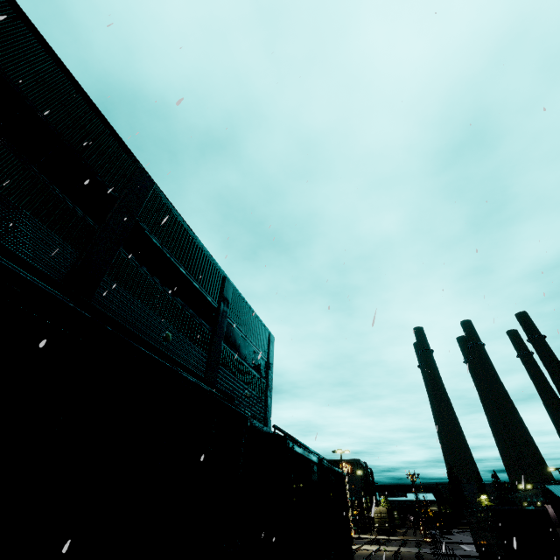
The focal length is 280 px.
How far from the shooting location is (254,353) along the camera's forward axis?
68.5ft

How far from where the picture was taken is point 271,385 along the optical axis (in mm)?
21969

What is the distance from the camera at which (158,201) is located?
13633 mm

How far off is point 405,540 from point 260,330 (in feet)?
164

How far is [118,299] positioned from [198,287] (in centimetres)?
530

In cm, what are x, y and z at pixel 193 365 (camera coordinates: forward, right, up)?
(1362, -419, -415)

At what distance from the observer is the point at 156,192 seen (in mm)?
13578

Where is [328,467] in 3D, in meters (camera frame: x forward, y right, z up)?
(12.95, 2.25, -8.68)

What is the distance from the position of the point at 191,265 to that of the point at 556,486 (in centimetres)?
7907

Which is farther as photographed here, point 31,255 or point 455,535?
point 455,535

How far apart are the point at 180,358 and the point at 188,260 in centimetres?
515

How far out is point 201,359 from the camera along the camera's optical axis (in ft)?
47.0

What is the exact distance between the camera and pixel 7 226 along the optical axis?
740 centimetres

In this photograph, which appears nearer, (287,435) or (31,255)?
(31,255)

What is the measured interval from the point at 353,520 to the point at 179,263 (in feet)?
227

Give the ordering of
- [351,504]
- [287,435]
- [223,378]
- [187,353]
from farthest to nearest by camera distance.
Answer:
[351,504]
[223,378]
[187,353]
[287,435]

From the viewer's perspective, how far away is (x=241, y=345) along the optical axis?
62.7ft

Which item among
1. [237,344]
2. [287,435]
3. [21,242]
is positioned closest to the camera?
[21,242]

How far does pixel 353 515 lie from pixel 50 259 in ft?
292

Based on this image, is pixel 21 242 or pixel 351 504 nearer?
pixel 21 242

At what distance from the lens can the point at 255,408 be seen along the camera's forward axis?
62.4ft

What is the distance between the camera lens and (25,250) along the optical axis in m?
7.70

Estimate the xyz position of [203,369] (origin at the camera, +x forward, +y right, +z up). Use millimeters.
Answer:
(14297, -3909, -4579)
